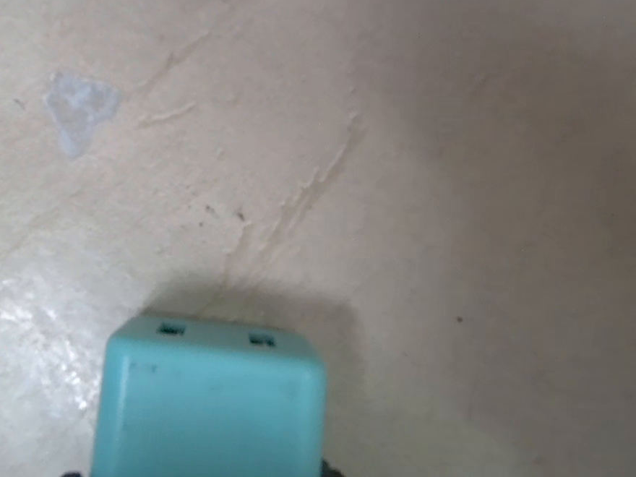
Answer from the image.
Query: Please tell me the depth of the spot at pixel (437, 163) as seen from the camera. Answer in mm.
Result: 116 millimetres
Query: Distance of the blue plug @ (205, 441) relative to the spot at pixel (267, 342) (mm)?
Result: 22 millimetres
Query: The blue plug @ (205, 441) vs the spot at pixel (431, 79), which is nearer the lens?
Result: the blue plug @ (205, 441)
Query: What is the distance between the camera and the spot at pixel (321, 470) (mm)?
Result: 96 millimetres
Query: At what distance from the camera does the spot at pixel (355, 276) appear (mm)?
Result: 114 millimetres
